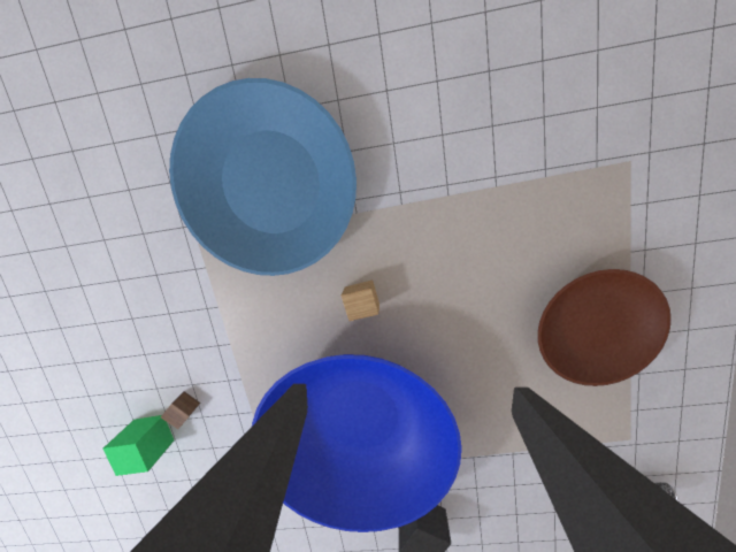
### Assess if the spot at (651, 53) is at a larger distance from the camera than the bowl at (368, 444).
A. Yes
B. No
B

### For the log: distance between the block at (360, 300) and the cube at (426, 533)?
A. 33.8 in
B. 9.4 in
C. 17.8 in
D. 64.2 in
B

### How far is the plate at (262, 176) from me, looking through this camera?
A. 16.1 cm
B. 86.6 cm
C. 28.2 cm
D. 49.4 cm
C

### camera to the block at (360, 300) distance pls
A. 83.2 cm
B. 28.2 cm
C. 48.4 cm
B

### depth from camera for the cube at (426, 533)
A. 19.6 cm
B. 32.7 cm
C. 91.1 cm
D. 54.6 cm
B

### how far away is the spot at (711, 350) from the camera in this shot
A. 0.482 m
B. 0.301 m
B

